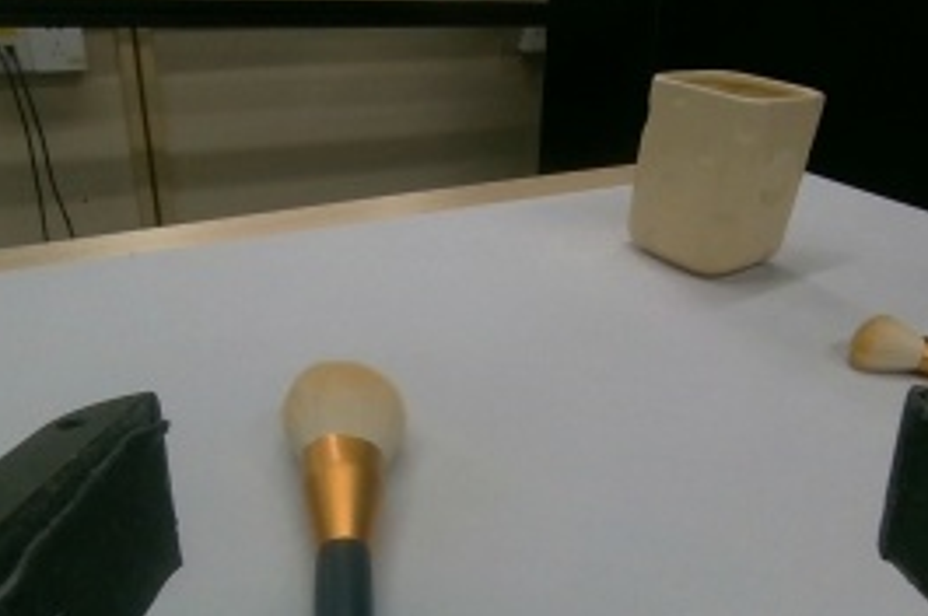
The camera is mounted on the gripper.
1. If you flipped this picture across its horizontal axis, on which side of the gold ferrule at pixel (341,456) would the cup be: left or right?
right
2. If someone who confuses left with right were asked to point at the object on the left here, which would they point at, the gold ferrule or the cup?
the cup
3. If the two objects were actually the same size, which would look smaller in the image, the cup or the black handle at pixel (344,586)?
the cup
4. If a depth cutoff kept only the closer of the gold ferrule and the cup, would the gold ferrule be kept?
yes
